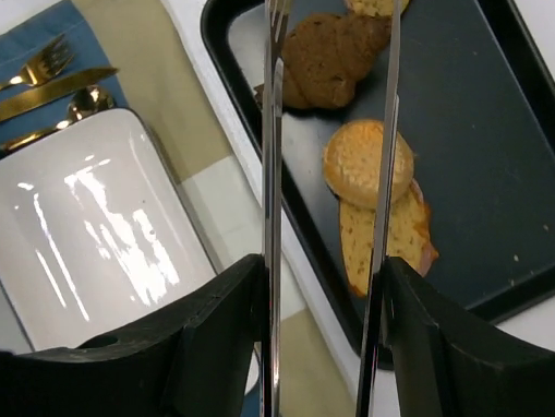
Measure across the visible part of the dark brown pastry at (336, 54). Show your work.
Actual size ≈ 6.8 cm
Opposite edges: (336, 14), (336, 108)
Apparent size = 108 − 14 = 94 px
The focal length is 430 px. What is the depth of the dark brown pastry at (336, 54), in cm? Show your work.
Distance = focal length × actual size ÷ apparent size = 430 × 6.8 ÷ 94 = 31.1 cm
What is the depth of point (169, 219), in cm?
34.4
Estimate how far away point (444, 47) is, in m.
0.36
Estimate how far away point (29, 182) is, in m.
0.34
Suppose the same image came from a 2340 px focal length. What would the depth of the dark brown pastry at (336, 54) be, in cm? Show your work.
Distance = focal length × actual size ÷ apparent size = 2340 × 6.8 ÷ 94 = 169.3 cm
